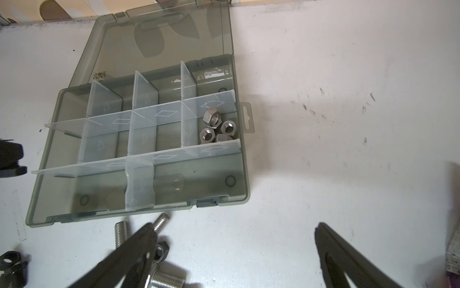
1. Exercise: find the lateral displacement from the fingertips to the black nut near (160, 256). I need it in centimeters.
9.9 centimeters left
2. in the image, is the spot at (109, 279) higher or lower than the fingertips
lower
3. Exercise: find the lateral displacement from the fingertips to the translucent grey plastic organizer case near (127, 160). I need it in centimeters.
13.5 centimeters left
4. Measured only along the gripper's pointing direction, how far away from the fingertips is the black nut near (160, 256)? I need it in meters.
0.070 meters
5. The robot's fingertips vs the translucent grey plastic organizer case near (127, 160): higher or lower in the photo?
lower
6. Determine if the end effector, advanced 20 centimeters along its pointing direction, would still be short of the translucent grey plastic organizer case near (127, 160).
nope
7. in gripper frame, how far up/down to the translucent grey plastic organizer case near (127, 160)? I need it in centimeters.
2.2 centimeters down
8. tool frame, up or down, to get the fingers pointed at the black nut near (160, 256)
down
